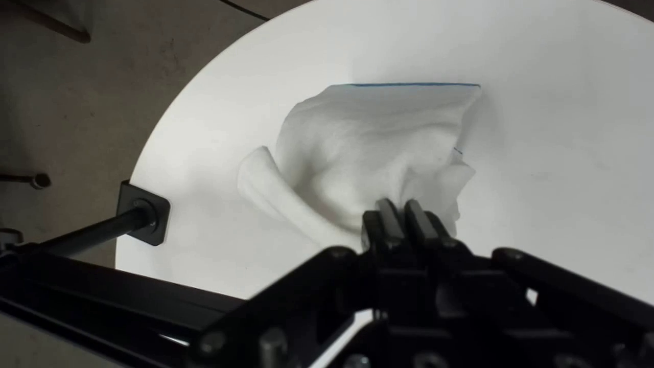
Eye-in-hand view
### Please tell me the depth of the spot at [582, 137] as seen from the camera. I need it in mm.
Around 384mm.

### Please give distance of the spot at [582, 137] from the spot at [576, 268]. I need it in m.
Around 0.141m.

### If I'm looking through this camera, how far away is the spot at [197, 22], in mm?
Around 1273mm.

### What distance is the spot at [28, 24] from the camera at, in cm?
Around 146.2cm.

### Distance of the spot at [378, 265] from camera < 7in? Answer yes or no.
Yes.

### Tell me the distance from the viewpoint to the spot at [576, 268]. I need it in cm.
Around 40.6cm.

